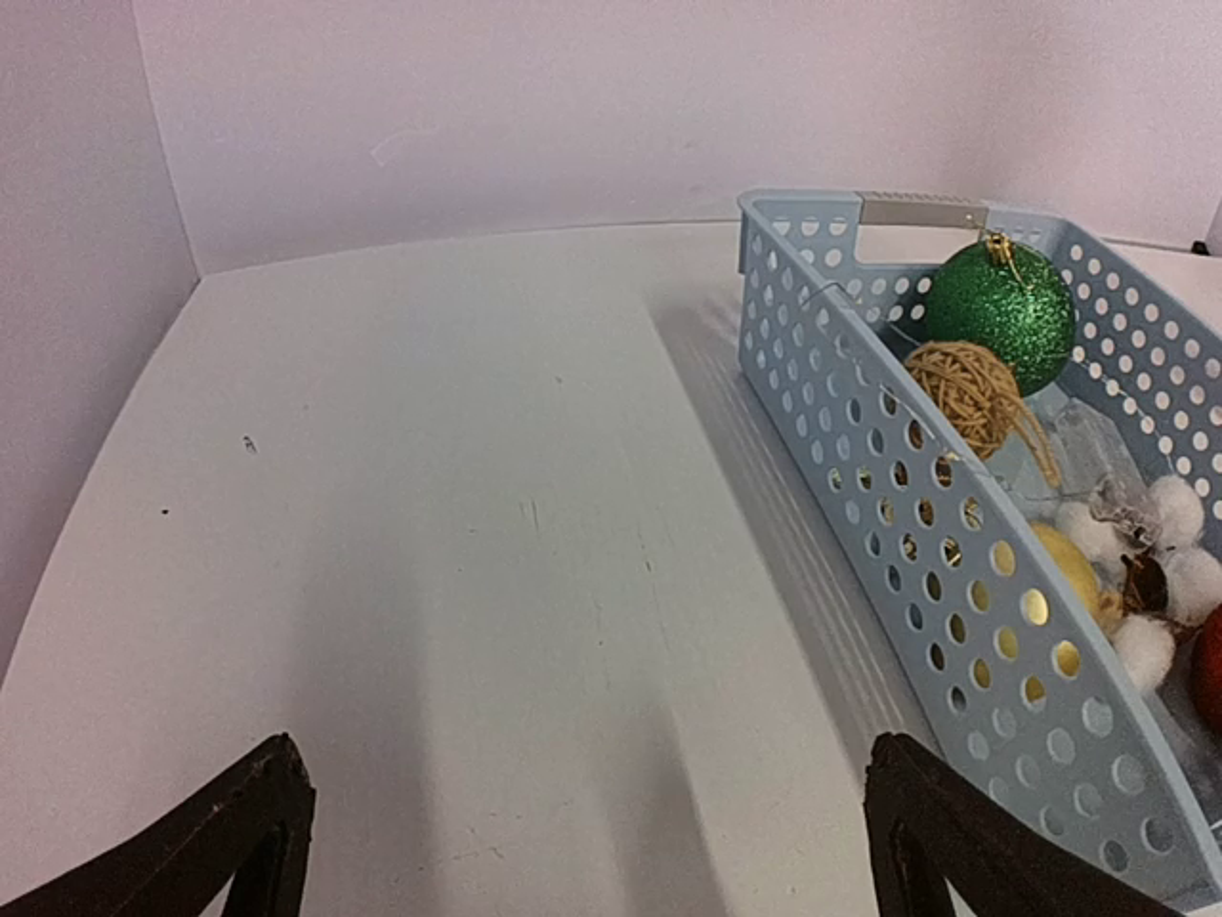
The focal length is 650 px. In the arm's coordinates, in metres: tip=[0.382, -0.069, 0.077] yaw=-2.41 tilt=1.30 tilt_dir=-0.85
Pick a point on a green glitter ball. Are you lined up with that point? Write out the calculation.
Green glitter ball: at (1020, 316)
Going straight down, the gripper lands at: (589, 877)
Offset right in the image: about 0.186 m
Offset up in the image: about 0.182 m
Image right, in the arm's axes = (cos(yaw), sin(yaw)) = (cos(-2.41), sin(-2.41)) = (-0.744, -0.668)
Image up, in the arm's axes = (-sin(yaw), cos(yaw)) = (0.668, -0.744)
Move = offset right * image right + offset up * image up = 0.186 * (-0.744, -0.668) + 0.182 * (0.668, -0.744) = (-0.017, -0.260) m
Target = tip + move = (0.382, -0.069) + (-0.017, -0.260) = (0.365, -0.329) m
Distance to move = sqrt((-0.017)^2 + (-0.260)^2) = 0.261 m
Lined up (within 0.02 m)? 0.261 >= 0.02, so no
